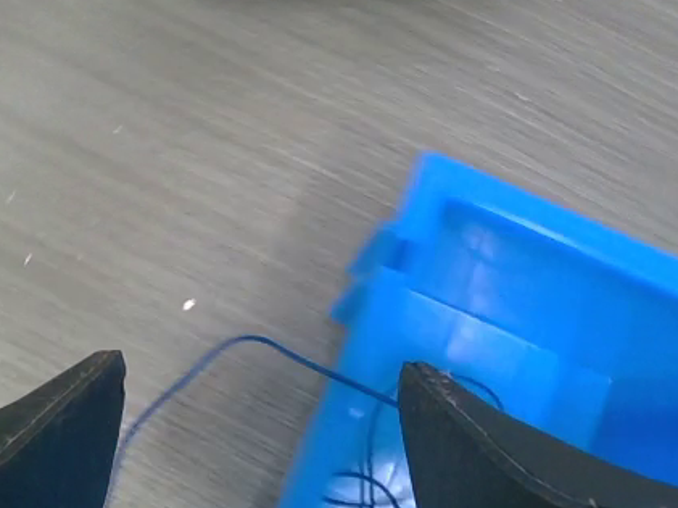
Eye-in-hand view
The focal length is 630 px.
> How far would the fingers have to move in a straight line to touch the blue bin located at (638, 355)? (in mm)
187 millimetres.
